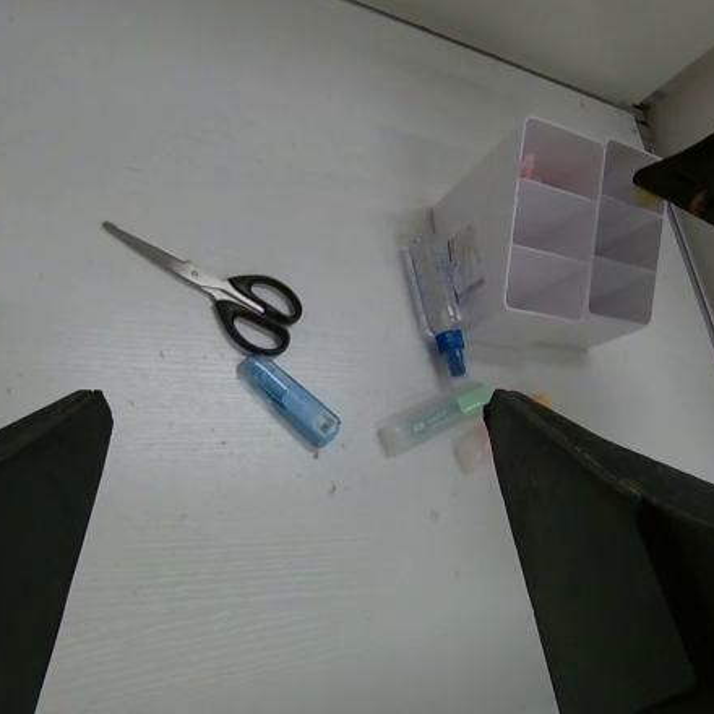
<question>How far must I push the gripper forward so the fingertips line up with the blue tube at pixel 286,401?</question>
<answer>0.165 m along the approach axis.</answer>
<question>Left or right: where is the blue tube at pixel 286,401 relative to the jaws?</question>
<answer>Pretty sure it's left.</answer>
